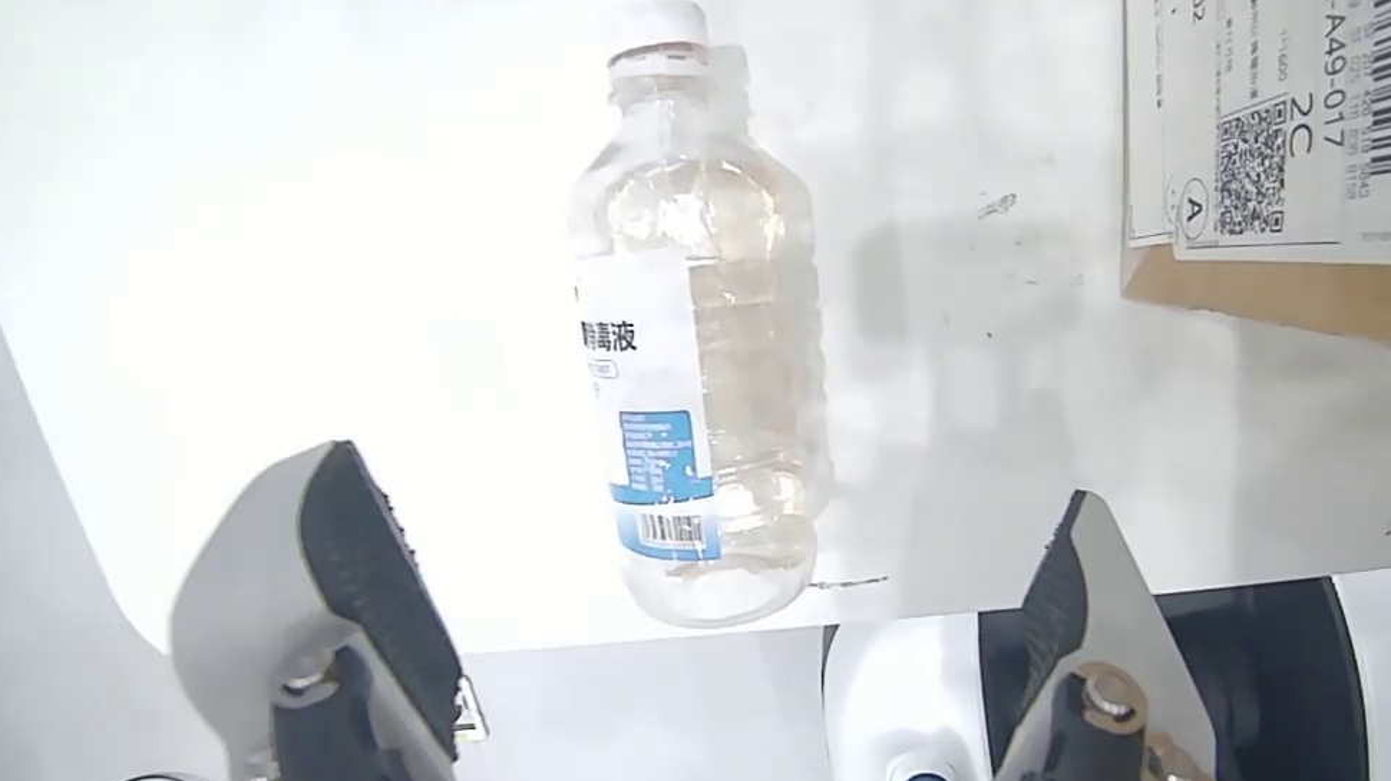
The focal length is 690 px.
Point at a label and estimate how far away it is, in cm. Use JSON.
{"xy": [630, 297], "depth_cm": 18.6}
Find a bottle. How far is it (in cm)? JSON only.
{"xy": [687, 228], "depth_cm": 18.7}
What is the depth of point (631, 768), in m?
1.033
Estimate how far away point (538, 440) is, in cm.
27.3
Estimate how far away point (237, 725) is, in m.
0.084
